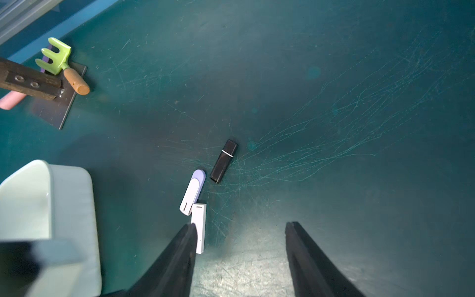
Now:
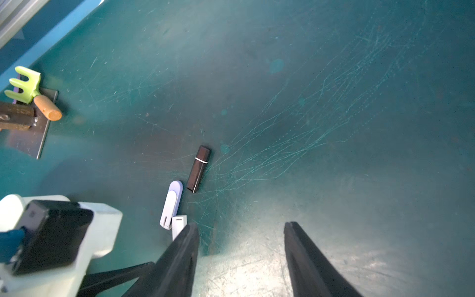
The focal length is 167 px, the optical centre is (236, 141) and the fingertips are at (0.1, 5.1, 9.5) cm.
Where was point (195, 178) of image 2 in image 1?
[219, 170]
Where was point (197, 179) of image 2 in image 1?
[221, 171]
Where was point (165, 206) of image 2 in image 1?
[187, 193]
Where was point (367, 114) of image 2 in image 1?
[400, 133]
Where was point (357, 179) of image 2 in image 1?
[383, 194]
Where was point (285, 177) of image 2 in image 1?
[310, 181]
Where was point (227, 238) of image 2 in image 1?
[245, 231]
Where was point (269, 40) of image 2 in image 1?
[308, 48]
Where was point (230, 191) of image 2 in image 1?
[253, 187]
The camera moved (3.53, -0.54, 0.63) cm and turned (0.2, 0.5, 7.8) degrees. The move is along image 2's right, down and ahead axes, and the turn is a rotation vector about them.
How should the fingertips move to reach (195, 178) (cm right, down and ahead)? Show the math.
In image 1: (219, 170)
Lens distortion: small
With the camera's turn undone = (219, 170) rotated by (-0.2, -0.5, -7.8) degrees = (222, 173)
Parallax in x = 222 - 195 = 27 px
Pixels from centre = 222 - 236 = -14 px
Depth = (focal length * move right - pixels from centre * move ahead) / parallax = (167 * 3.53 - (-14) * 0.63) / 27 = (589.51 - (-8.82)) / 27 = 598.33 / 27 = 22.2 cm
Right of the camera ~ -5.6 cm
Down from the camera ~ 4.5 cm
Offset = (right, down, depth) - fingertips = (-5.6, 4.5, 22.2) - (0.1, 5.1, 9.5) = (-5.7, -0.6, 12.7) cm
Between the fingers? no
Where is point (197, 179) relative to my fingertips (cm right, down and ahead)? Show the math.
In image 1: (221, 171)
Lens distortion: small
With the camera's turn undone = (221, 171) rotated by (-0.2, -0.5, -7.8) degrees = (224, 173)
Parallax in x = 224 - 197 = 27 px
Pixels from centre = 224 - 236 = -12 px
Depth = (focal length * move right - pixels from centre * move ahead) / parallax = (167 * 3.53 - (-12) * 0.63) / 27 = (589.51 - (-7.56)) / 27 = 597.07 / 27 = 22.1 cm
Right of the camera ~ -5.2 cm
Down from the camera ~ 4.7 cm
Offset = (right, down, depth) - fingertips = (-5.2, 4.7, 22.1) - (0.1, 5.1, 9.5) = (-5.3, -0.4, 12.6) cm
Between the fingers? no
